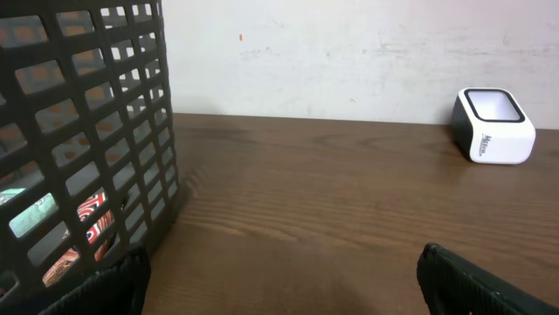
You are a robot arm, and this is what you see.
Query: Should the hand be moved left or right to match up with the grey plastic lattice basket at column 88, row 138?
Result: left
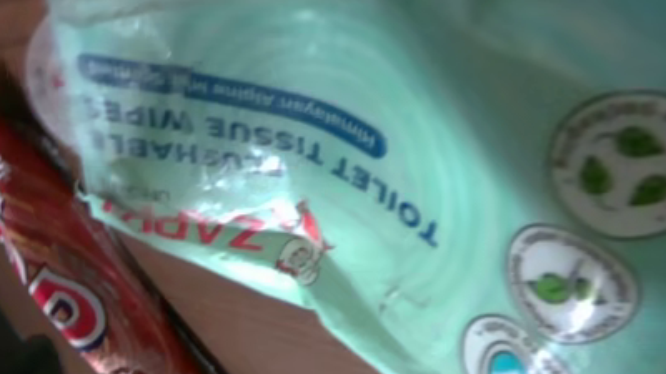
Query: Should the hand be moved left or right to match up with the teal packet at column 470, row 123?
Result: right
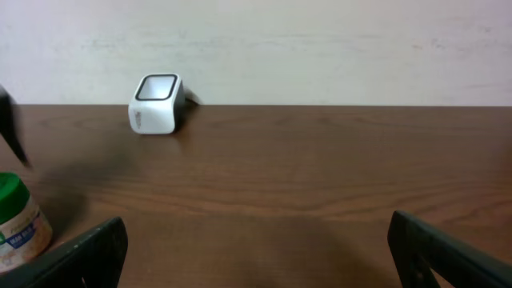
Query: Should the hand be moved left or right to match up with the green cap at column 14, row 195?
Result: left
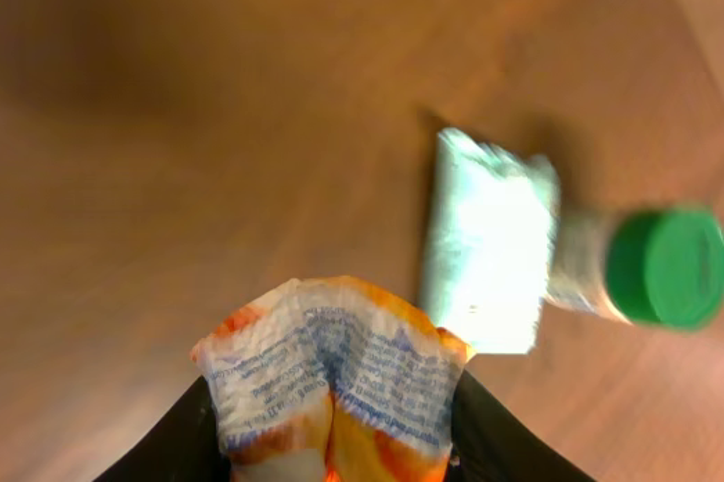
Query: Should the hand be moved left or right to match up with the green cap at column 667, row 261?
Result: right
